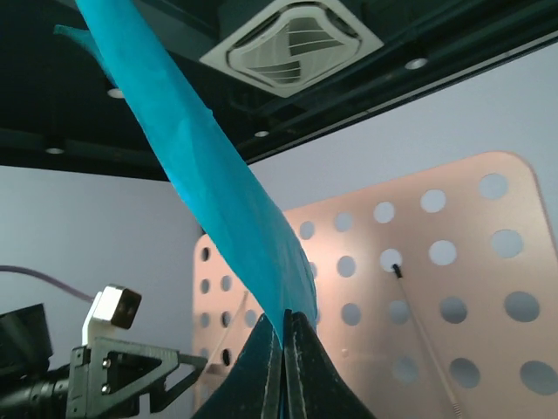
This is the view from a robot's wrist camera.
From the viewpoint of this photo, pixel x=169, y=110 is 7.9 centimetres away.
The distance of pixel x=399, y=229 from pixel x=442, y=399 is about 13.3 centimetres.
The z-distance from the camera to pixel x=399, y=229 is 29.5 centimetres.
